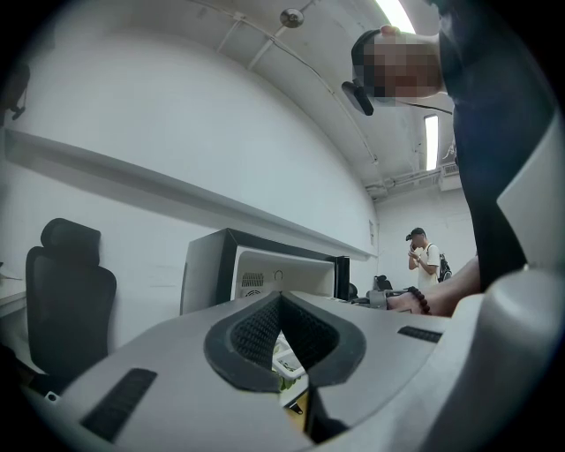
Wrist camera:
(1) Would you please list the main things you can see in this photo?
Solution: I can see a gripper, a grey and black box-shaped machine, a black office chair, two people, white walls and ceiling lights.
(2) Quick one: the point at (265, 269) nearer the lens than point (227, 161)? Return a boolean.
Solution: True
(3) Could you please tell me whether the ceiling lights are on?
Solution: Yes, they are on.
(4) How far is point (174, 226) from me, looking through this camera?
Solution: The distance between the camera and point (174, 226) comes out to 57.5 centimetres.
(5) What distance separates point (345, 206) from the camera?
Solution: From the lens, point (345, 206) is about 173.1 centimetres away.
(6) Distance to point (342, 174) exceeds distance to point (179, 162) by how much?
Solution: The offset in depth of point (342, 174) relative to point (179, 162) is 136.1 centimetres.
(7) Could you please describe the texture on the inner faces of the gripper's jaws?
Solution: The inner faces are dark with a fine, grid-like bumpy texture.
